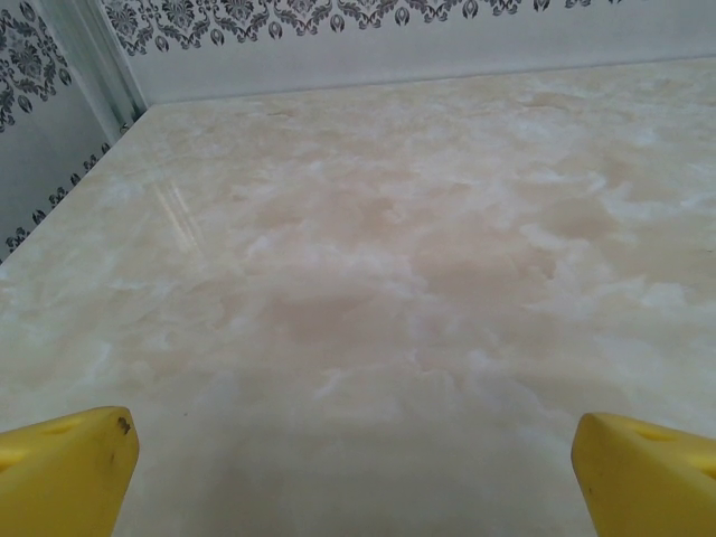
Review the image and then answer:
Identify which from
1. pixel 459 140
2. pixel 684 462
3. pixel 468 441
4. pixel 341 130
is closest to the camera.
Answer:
pixel 684 462

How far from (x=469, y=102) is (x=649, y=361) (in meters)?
0.248

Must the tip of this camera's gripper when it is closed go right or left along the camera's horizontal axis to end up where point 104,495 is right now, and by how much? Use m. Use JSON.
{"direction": "left", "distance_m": 0.049}

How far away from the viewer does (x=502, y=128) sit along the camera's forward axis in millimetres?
314

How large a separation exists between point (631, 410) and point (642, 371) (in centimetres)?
1.9

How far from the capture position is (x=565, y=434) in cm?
15.8

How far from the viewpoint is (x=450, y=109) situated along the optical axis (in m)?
0.347

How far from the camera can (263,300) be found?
8.88 inches

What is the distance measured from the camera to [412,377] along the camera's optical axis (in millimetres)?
183

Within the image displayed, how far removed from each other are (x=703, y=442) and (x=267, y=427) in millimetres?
141

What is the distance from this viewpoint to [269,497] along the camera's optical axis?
0.156 meters

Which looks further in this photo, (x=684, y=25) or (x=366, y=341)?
(x=684, y=25)

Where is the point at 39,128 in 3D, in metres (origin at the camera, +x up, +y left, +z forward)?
(0.129, 0.279, 0.391)

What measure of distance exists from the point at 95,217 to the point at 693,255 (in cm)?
35.6

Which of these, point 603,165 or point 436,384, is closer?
point 436,384

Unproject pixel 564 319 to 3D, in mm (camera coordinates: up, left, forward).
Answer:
(-21, -94, 193)

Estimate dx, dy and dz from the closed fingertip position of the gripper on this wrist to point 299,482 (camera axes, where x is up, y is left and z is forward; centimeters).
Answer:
(-4.2, 1.9, 6.5)

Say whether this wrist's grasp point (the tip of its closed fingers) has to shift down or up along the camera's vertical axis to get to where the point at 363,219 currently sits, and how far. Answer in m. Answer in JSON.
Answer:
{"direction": "up", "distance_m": 0.065}

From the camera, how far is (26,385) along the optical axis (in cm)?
20.7

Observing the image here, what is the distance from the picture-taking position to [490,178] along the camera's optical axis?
274 millimetres

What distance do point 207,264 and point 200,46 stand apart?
294mm

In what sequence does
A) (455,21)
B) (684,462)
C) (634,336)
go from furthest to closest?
(455,21), (634,336), (684,462)

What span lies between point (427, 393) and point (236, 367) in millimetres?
85

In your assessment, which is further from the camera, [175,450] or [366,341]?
[366,341]

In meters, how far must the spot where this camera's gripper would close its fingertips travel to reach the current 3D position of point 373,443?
0.078

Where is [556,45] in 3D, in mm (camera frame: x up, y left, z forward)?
(201, -182, 385)

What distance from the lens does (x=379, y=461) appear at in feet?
0.525
